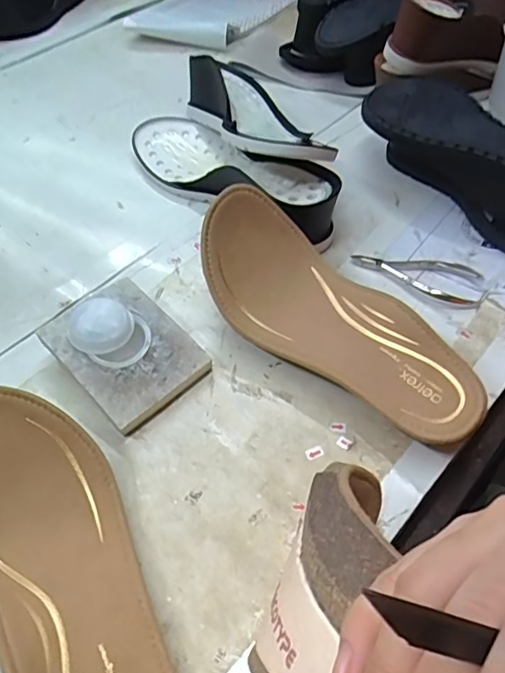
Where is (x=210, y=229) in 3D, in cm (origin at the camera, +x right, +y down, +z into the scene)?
(-3.0, -7.6, 37.8)

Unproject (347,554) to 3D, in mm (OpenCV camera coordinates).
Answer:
(35, 81, 198)

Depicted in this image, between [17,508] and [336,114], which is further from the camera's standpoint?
[336,114]

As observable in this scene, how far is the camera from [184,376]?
14.44 inches

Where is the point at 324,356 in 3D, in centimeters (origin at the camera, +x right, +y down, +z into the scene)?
(4.7, 1.3, 35.1)

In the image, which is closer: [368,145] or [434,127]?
[434,127]

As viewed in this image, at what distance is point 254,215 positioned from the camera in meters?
0.391

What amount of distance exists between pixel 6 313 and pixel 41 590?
0.759 ft

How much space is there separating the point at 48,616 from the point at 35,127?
0.519 m

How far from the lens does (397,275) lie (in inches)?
16.92

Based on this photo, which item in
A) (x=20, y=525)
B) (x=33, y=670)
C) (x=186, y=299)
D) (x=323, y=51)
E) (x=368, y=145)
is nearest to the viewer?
(x=33, y=670)

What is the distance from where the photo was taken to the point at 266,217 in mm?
396

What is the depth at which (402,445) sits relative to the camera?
0.340 m

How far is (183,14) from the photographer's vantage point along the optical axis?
729 millimetres

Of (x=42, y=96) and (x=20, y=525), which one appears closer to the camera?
(x=20, y=525)

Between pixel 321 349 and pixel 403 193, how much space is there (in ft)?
0.763

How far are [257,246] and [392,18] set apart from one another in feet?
1.095

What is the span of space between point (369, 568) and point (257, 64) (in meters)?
0.657

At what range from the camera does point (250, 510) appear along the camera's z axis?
12.54 inches

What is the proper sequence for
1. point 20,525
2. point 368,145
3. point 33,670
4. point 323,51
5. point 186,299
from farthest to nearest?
point 323,51 → point 368,145 → point 186,299 → point 20,525 → point 33,670

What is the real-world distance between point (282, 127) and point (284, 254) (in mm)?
181

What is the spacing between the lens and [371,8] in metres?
0.592

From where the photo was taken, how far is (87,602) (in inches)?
10.83
